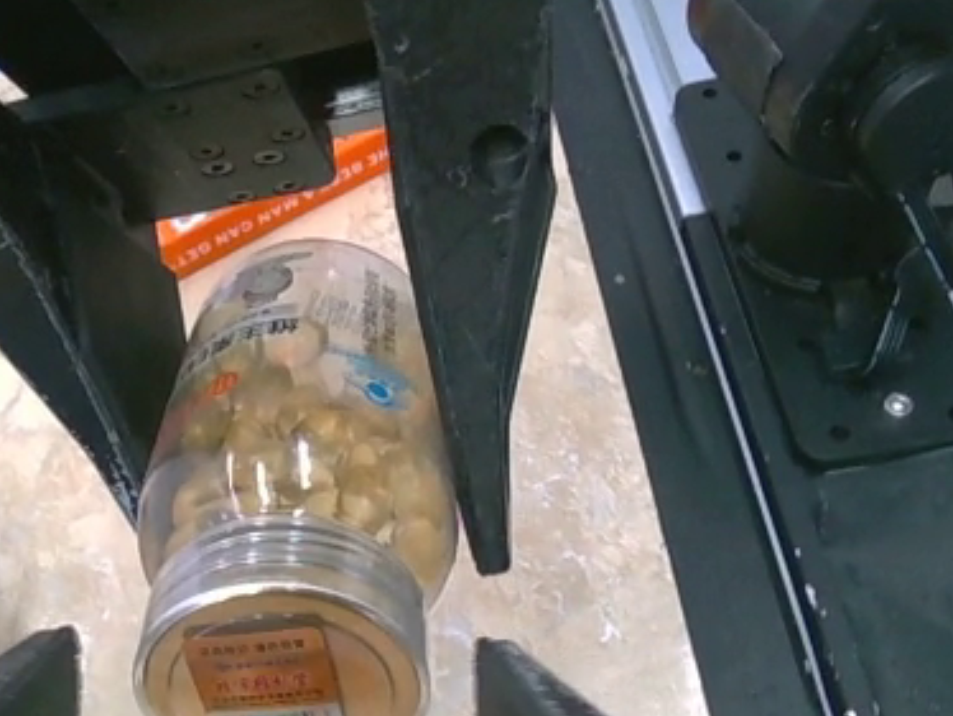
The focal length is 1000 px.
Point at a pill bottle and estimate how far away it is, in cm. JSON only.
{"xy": [299, 531], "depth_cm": 13.1}
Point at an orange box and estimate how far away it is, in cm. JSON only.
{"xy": [197, 238], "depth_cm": 45.1}
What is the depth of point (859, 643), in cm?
32.5
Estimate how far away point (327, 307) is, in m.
0.167
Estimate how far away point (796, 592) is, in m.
0.341
